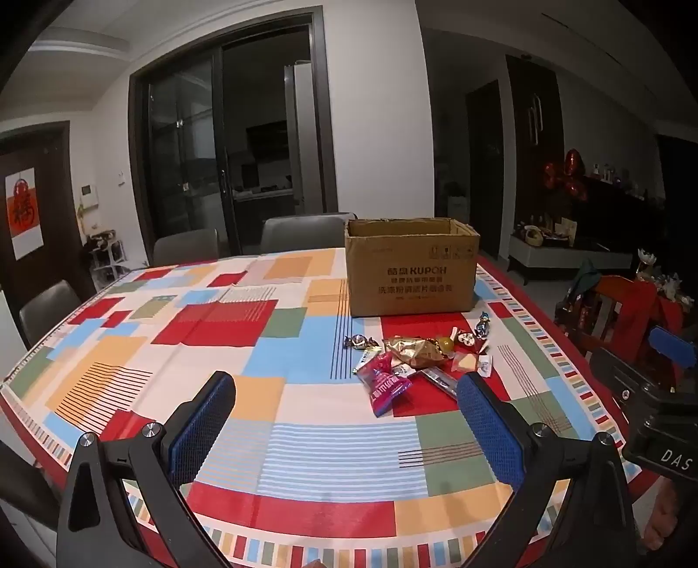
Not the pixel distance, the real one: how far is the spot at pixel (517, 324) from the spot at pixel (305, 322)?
0.40 metres or so.
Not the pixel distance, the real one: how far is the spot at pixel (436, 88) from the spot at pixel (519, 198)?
2.22 metres or so.
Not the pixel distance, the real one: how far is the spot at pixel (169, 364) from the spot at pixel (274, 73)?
3.89 metres or so.
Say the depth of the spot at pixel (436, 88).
The camera is 2.86 metres from the spot at pixel (436, 88).
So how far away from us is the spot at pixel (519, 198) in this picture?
I'd estimate 2.11 metres.
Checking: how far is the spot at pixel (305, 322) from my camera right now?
I'd say 0.49 metres.
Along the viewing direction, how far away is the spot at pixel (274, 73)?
That's 2.59 metres.
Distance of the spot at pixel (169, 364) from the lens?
Roughly 0.39 metres from the viewpoint.
